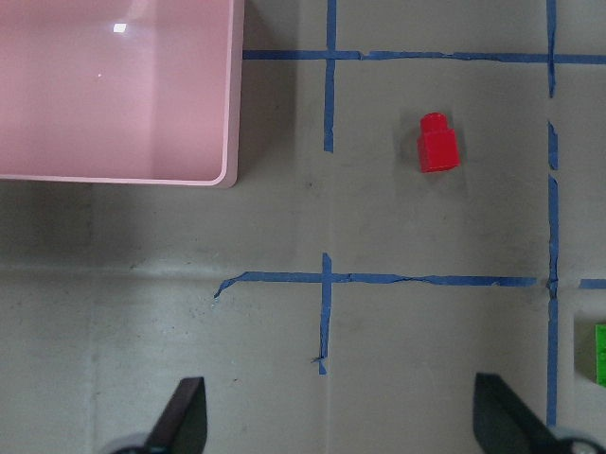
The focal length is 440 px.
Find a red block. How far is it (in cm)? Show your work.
Position in the image: (436, 144)
Edges: (433, 112), (441, 171)
Span in the image = √((441 - 433)² + (171 - 112)²) = 60 px
Real span ≈ 6.3 cm
Depth = focal length × real span / span in the image = 440 × 6.3 / 60 = 46.2 cm
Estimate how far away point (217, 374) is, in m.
0.466
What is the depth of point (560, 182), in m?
0.464
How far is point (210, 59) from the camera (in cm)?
47.1
